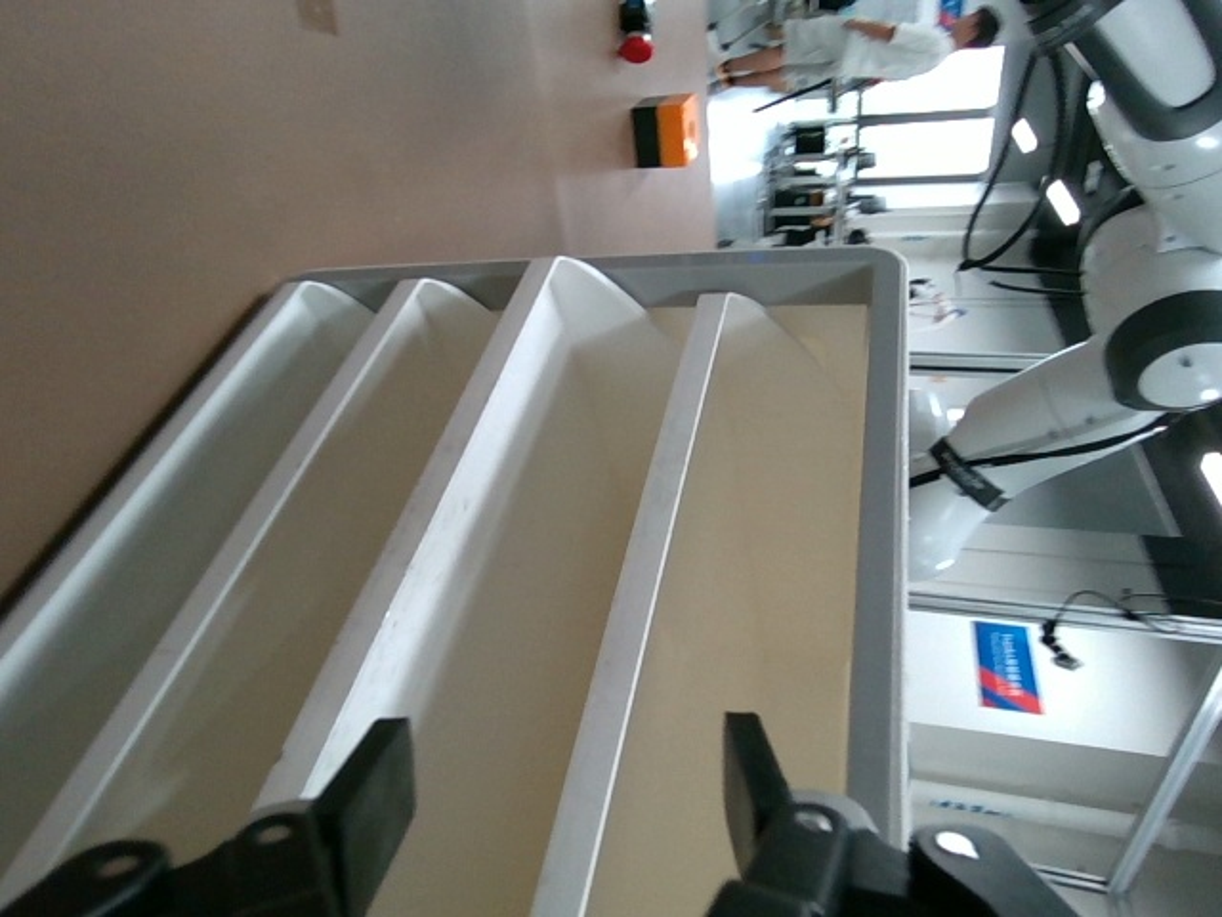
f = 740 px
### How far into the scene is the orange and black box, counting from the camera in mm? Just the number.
877

